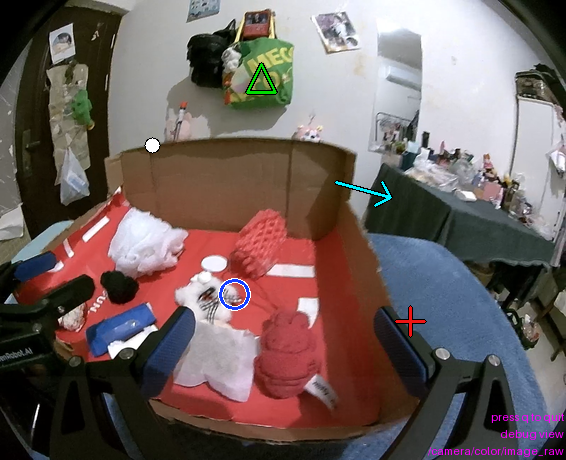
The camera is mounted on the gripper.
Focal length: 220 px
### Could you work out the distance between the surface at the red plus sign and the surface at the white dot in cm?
40.2 cm.

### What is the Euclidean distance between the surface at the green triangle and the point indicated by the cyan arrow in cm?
83.7 cm.

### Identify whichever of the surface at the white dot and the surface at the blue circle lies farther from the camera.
The surface at the white dot.

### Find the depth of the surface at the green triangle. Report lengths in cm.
76.2 cm.

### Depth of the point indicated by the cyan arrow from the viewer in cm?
96.3 cm.

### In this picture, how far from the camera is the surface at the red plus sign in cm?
19.2 cm.

